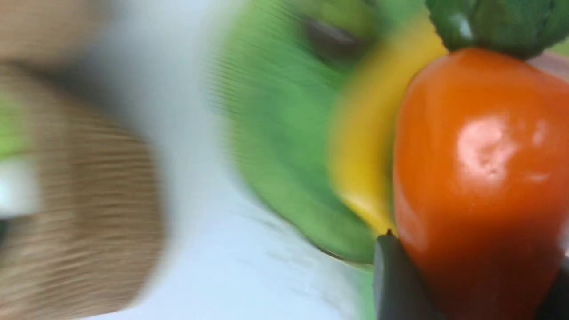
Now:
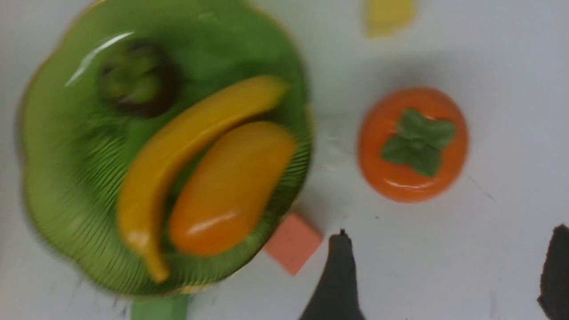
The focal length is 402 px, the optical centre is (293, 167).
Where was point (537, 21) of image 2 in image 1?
out of view
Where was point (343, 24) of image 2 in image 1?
out of view
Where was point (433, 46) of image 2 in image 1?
out of view
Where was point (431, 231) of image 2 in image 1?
out of view
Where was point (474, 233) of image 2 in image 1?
out of view
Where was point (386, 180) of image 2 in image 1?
out of view
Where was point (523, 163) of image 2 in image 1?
out of view
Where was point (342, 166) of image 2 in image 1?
out of view
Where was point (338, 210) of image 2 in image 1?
out of view
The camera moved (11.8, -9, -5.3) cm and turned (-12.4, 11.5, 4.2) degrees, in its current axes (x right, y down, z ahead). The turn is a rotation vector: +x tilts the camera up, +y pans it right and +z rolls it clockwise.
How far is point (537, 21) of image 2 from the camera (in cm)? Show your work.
Match in image 1: out of view, so can't triangulate
Depth ~ 34.3 cm
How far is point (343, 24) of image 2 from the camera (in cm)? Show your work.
Match in image 1: out of view, so can't triangulate
Depth ~ 36.5 cm
